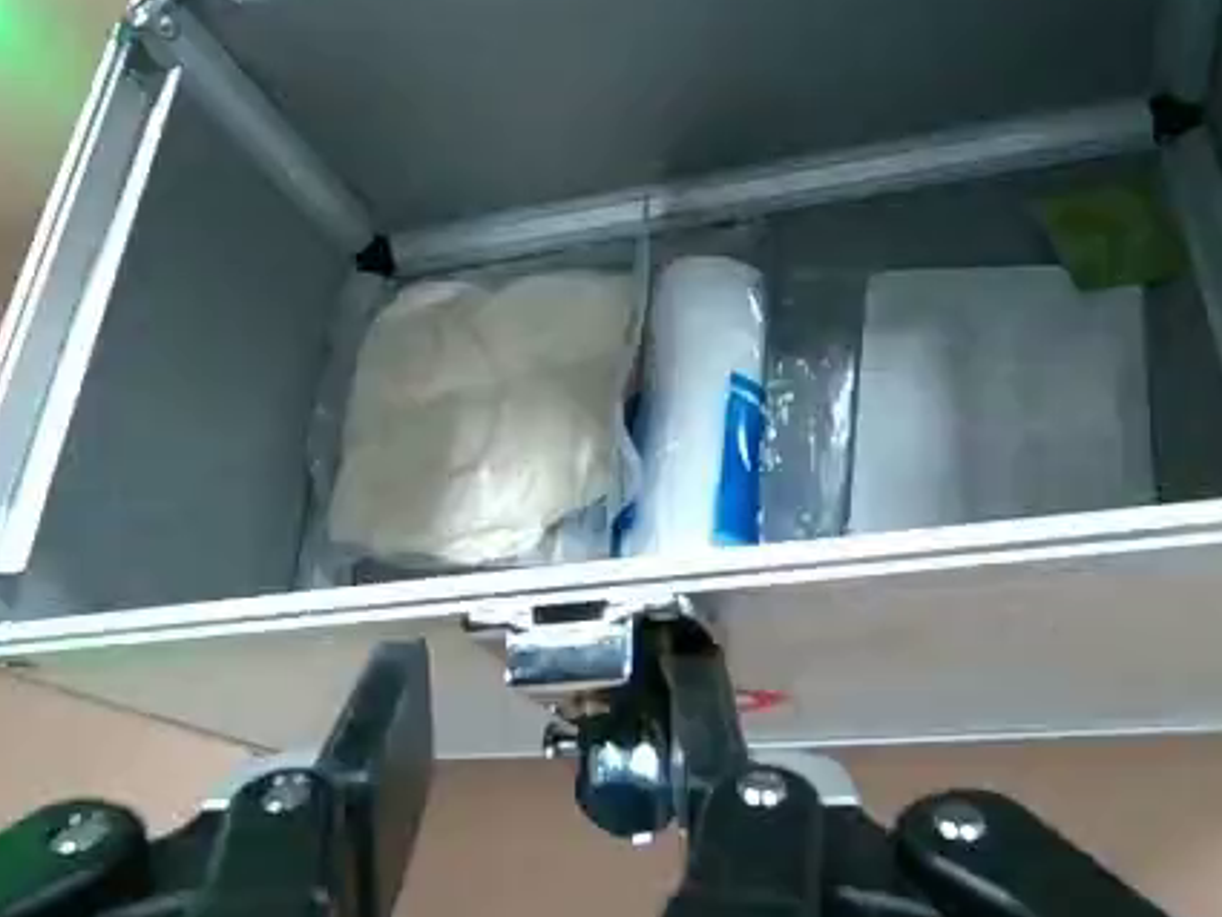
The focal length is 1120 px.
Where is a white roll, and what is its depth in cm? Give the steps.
Pixel: (703, 406)
Edge pixels: (644, 403), (762, 410)
Span in the image = √((762 - 644)² + (410 - 403)²) = 118 px
Real span ≈ 2.8 cm
Depth = focal length × real span / span in the image = 1120 × 2.8 / 118 = 26.6 cm
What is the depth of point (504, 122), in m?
0.300
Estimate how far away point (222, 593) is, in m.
0.257
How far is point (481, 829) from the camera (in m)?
0.256
